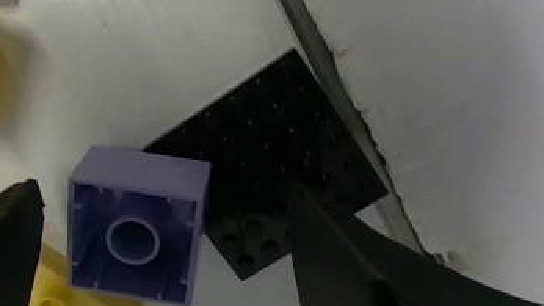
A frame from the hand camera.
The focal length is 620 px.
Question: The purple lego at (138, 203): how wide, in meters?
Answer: 0.032

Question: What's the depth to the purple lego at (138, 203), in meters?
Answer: 0.146

